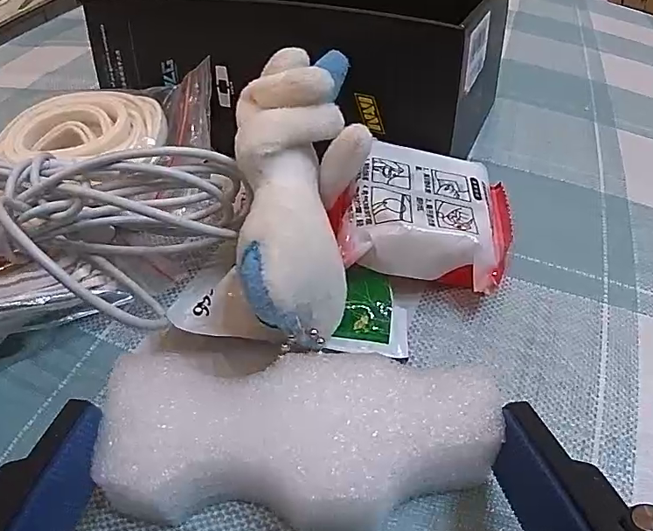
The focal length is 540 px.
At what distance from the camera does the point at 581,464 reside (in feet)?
0.291

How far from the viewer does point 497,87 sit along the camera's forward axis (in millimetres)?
299

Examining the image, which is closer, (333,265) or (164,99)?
(333,265)

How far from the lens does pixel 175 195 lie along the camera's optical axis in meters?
0.160

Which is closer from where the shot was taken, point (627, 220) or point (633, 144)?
point (627, 220)

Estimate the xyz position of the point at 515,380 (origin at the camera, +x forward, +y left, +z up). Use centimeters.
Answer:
(14.8, -5.5, -3.3)

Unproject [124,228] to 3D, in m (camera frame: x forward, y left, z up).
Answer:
(0.154, 0.061, 0.011)

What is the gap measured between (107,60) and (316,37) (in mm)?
114

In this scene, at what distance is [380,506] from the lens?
0.340 ft

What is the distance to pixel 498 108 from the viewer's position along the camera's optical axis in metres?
0.278

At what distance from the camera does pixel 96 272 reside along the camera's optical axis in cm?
15.8

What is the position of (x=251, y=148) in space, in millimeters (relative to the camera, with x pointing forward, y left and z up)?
(144, 20, 32)

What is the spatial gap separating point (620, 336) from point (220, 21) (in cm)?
18.5

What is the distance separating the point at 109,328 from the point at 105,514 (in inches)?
2.53

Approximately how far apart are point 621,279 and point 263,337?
0.132 metres

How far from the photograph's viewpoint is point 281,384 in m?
0.119

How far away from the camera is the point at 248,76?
0.204m

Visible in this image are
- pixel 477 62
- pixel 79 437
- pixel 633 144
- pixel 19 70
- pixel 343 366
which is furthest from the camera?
pixel 19 70

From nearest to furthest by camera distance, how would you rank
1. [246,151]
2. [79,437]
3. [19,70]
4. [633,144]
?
1. [79,437]
2. [246,151]
3. [633,144]
4. [19,70]

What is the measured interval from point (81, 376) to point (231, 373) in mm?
57

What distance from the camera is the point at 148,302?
0.159 meters

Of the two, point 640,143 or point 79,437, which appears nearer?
point 79,437

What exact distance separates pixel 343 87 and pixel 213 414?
0.128 meters
